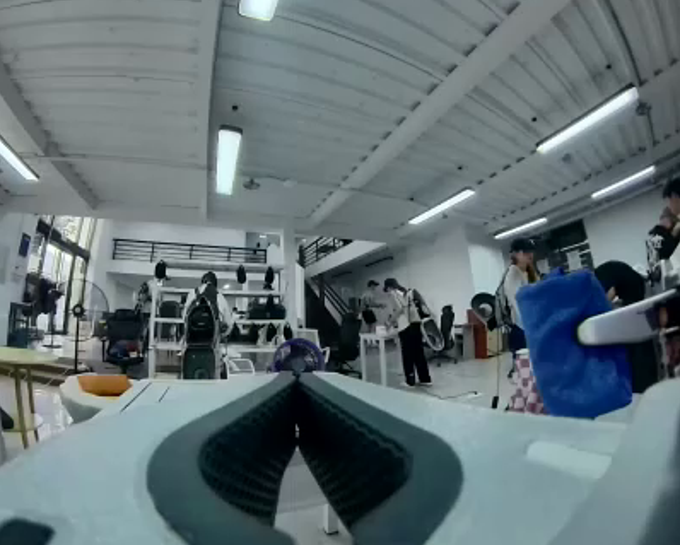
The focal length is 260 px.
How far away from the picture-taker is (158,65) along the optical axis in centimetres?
130.7

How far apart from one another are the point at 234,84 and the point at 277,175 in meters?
1.518

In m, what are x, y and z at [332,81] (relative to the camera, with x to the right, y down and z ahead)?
(-0.018, -1.608, 1.843)

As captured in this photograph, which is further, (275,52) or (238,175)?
(238,175)

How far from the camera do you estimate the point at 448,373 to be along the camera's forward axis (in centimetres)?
424.9

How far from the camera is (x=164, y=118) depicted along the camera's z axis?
1852 mm

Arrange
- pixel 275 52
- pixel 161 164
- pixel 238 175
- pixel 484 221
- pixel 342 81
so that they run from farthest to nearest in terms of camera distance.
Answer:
pixel 484 221 > pixel 238 175 > pixel 161 164 > pixel 342 81 > pixel 275 52

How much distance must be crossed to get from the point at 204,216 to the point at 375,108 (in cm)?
302.0

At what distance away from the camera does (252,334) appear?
11.772 ft

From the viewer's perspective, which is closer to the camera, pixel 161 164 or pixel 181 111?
pixel 181 111

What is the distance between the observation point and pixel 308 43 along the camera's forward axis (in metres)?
1.463

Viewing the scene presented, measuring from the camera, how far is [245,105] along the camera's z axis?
6.437 ft

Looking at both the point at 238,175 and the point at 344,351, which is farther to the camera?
the point at 344,351

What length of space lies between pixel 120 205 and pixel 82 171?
3.238 ft

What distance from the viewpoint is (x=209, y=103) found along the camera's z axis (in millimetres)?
1638

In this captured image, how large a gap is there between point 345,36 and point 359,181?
1.943 m

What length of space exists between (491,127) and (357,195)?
211.6cm

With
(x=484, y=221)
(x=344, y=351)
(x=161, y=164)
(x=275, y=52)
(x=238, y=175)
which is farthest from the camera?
(x=484, y=221)

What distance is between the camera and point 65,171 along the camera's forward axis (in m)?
2.027

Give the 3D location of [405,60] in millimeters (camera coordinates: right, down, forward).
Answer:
(594, -1680, 1689)

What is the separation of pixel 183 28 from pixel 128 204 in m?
3.325

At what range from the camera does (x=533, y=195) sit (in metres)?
4.254

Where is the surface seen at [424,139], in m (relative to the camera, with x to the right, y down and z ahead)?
(1.013, -1.504, 2.723)
